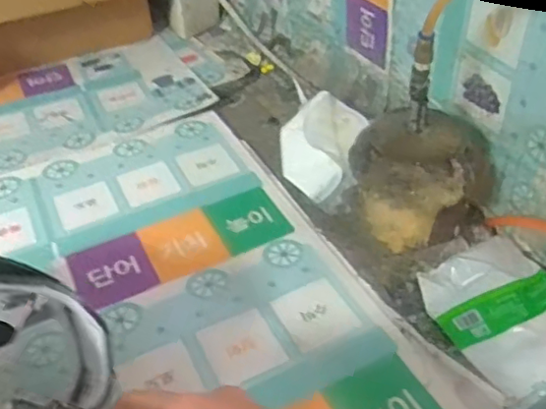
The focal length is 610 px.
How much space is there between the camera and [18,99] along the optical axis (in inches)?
35.16

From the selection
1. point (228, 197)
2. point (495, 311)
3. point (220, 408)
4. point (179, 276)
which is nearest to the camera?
point (220, 408)

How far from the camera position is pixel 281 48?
91.1cm

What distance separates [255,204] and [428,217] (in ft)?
0.685

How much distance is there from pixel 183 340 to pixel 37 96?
53.1 cm

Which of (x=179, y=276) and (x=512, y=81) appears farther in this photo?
(x=179, y=276)

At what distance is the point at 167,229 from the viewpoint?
641 millimetres

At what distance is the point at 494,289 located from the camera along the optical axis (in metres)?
0.535

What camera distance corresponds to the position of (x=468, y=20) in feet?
1.815

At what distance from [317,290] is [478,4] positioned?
0.980ft

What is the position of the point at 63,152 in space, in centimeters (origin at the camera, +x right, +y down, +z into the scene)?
(-26.0, -6.4, 77.0)

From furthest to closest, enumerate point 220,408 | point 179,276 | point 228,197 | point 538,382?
point 228,197 > point 179,276 > point 538,382 > point 220,408

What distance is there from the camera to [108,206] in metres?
0.677

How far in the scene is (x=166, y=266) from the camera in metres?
0.599

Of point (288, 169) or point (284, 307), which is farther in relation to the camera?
point (288, 169)

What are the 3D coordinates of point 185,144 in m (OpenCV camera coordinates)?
(-0.108, -0.075, 0.760)

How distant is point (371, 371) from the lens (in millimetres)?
487

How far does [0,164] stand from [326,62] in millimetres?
433

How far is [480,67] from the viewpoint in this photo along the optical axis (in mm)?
563

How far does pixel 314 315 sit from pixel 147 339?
0.147 m

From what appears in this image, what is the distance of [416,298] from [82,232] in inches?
13.85

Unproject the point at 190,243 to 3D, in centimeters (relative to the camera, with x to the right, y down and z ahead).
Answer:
(-8.4, 3.9, 62.1)

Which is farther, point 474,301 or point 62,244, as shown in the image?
point 62,244
